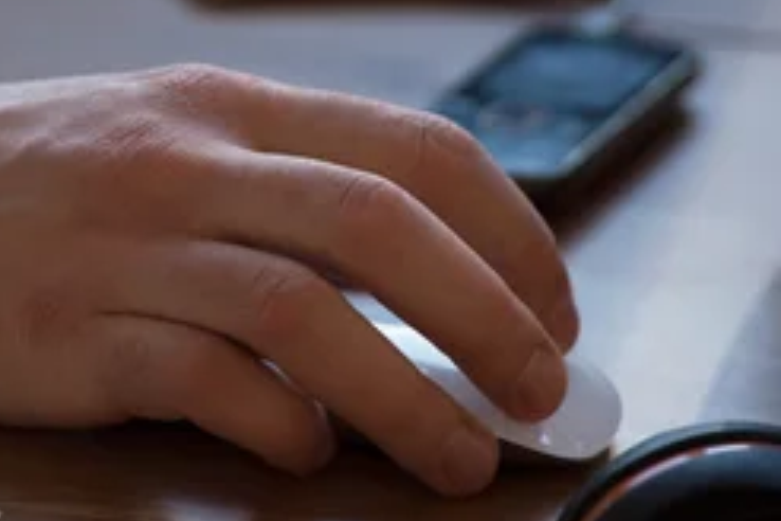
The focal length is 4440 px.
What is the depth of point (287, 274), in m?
1.02
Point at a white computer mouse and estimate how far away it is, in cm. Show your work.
Pixel: (531, 436)
Endpoints: (373, 322), (617, 433)
Apparent size = √((617 − 373)² + (433 − 322)²) = 268 px
Actual size ≈ 6.2 cm
Depth = focal length × actual size ÷ apparent size = 4440 × 6.2 ÷ 268 = 102.7 cm
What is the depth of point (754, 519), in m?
0.95
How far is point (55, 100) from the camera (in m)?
1.08
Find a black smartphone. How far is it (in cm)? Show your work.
Pixel: (569, 103)
Endpoints: (461, 125), (700, 68)
Apparent size = √((700 − 461)² + (125 − 68)²) = 246 px
Actual size ≈ 6.4 cm
Depth = focal length × actual size ÷ apparent size = 4440 × 6.4 ÷ 246 = 115.5 cm
